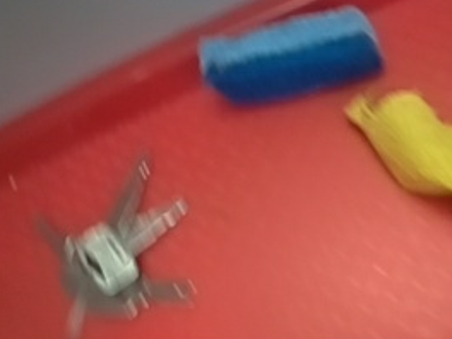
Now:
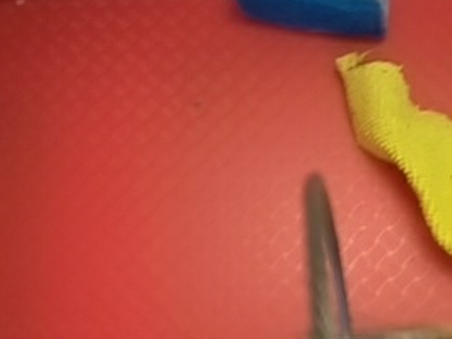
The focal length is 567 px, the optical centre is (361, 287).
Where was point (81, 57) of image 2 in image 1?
[91, 213]
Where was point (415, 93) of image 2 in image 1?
[440, 111]
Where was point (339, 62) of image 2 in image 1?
[350, 112]
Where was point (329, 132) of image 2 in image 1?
[368, 188]
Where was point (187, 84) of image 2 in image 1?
[205, 198]
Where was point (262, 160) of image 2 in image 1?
[311, 244]
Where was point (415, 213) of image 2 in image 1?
out of view
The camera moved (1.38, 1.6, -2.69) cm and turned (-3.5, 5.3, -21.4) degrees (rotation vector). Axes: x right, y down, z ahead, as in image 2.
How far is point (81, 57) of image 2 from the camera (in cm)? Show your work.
Same point in image 1: (91, 213)
Lens distortion: too large to triangulate
Estimated depth ≈ 26.0 cm
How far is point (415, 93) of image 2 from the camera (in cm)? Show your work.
Same point in image 1: (440, 111)
Lens distortion: small
Corrected for the turn = (440, 111) rotated by (3.5, -5.3, 21.4) degrees = (455, 108)
Shift in x = 455 − 415 = 40 px
Pixels from centre = 455 − 361 = 94 px
Depth = (focal length × move right − pixels from centre × move ahead) ÷ shift = (567 × 1.38 − 94 × (-2.69)) ÷ 40 = (782.46 − (-252.86)) ÷ 40 = 1035.32 ÷ 40 = 25.9 cm
